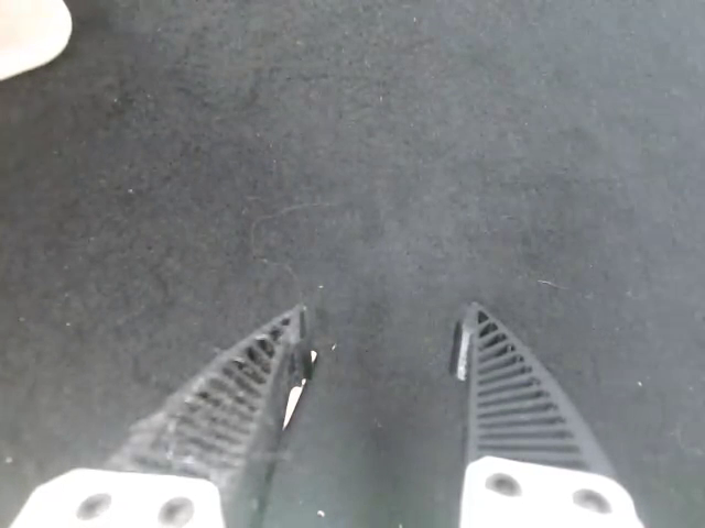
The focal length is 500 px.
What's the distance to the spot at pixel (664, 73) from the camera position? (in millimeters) The depth of the spot at pixel (664, 73) is 206 mm.
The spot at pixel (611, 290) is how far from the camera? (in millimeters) Seen from the camera, the spot at pixel (611, 290) lies at a depth of 176 mm.
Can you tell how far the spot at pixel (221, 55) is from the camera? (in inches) The spot at pixel (221, 55) sits 7.2 in from the camera.
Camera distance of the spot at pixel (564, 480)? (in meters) From where the picture was taken, the spot at pixel (564, 480) is about 0.078 m away.
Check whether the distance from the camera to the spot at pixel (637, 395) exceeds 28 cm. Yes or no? No.
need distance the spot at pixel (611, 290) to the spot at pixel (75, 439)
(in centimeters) distance from the spot at pixel (611, 290) to the spot at pixel (75, 439) is roughly 17.8 cm
